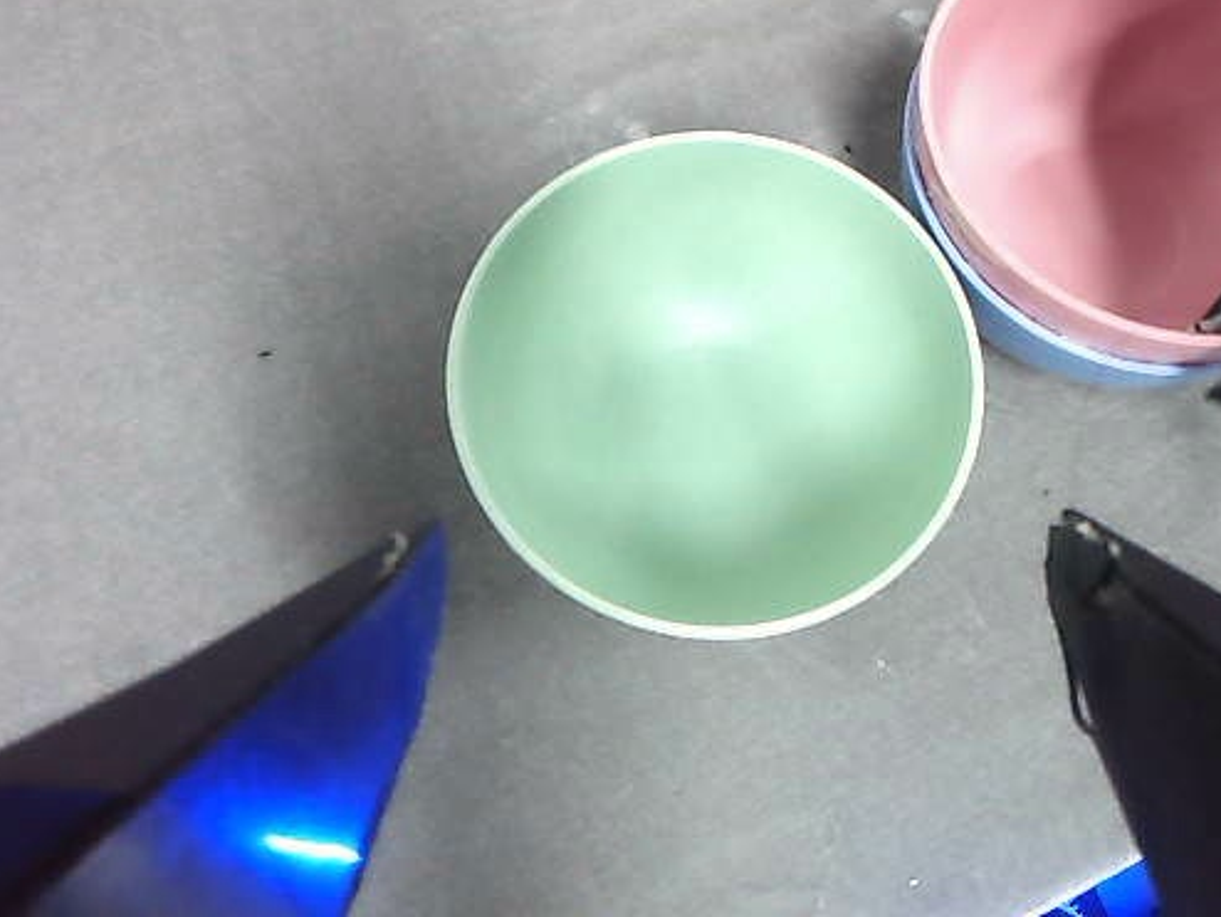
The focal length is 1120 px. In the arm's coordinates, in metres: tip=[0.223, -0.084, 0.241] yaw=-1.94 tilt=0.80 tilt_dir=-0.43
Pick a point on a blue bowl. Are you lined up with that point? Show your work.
Blue bowl: pixel (1029, 337)
Going straight down, the gripper lands at: (705, 741)
Error right in the picture ≈ 0.097 m
Error up in the picture ≈ 0.110 m
Picture right, in the arm's axes = (cos(yaw), sin(yaw)) = (cos(-1.94), sin(-1.94)) = (-0.361, -0.933)
Picture up, in the arm's axes = (-sin(yaw), cos(yaw)) = (0.933, -0.361)
Move = error right × picture right + error up × picture up = 0.097 × (-0.361, -0.933) + 0.110 × (0.933, -0.361) = (0.068, -0.130) m
Goal = tip + move = (0.223, -0.084) + (0.068, -0.130) = (0.291, -0.214) m
Distance to move = √(0.068² + (-0.130)²) = 0.147 m
Lined up (within 0.02 m)? 0.147 ≥ 0.02, so no
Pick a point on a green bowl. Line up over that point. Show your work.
Green bowl: pixel (710, 389)
Going straight down, the gripper lands at: (705, 741)
Error right in the picture ≈ 0.001 m
Error up in the picture ≈ 0.116 m
Picture right, in the arm's axes = (cos(yaw), sin(yaw)) = (cos(-1.94), sin(-1.94)) = (-0.361, -0.933)
Picture up, in the arm's axes = (-sin(yaw), cos(yaw)) = (0.933, -0.361)
Move = error right × picture right + error up × picture up = 0.001 × (-0.361, -0.933) + 0.116 × (0.933, -0.361) = (0.108, -0.043) m
Goal = tip + move = (0.223, -0.084) + (0.108, -0.043) = (0.331, -0.127) m
Distance to move = √(0.108² + (-0.043)²) = 0.116 m
Lined up before moving (within 0.02 m)? 0.116 ≥ 0.02, so no
